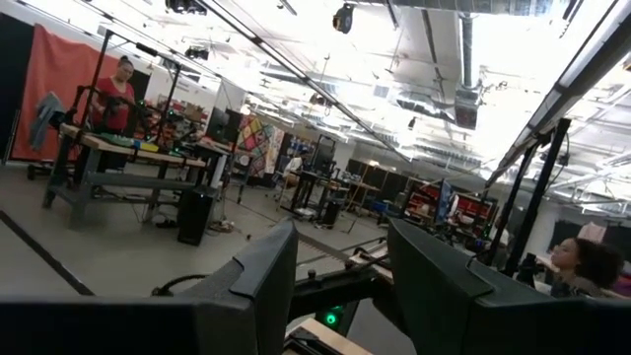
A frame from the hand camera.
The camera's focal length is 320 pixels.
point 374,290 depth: 472 millimetres
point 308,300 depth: 426 millimetres
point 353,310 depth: 1778 millimetres
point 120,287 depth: 2333 millimetres
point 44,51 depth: 3836 millimetres
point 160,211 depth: 4130 millimetres
